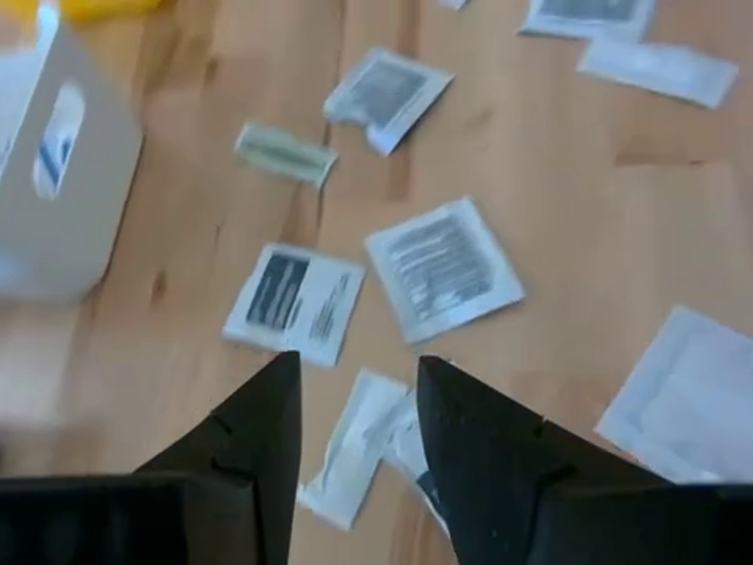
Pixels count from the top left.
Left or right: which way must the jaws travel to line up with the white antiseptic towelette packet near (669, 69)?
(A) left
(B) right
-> (B)
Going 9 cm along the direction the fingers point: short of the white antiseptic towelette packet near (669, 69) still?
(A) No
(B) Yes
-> (B)
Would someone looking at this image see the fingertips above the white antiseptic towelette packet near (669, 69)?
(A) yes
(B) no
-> (B)
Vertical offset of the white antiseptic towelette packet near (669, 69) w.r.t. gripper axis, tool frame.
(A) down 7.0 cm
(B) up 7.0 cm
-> (B)
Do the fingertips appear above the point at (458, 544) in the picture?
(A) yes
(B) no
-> (A)
